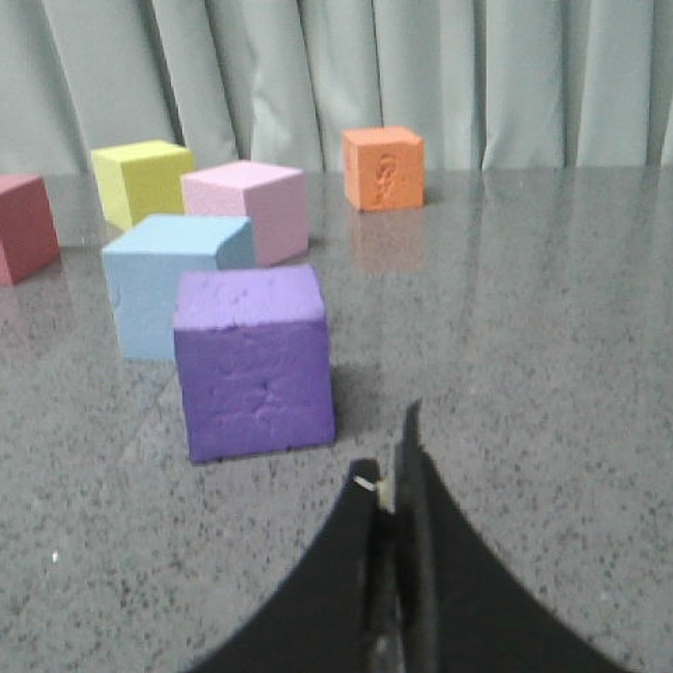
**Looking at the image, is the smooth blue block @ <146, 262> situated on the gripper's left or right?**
Left.

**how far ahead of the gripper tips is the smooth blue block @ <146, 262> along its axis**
230 mm.

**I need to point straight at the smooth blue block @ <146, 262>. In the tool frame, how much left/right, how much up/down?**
Left 119 mm and down 22 mm.

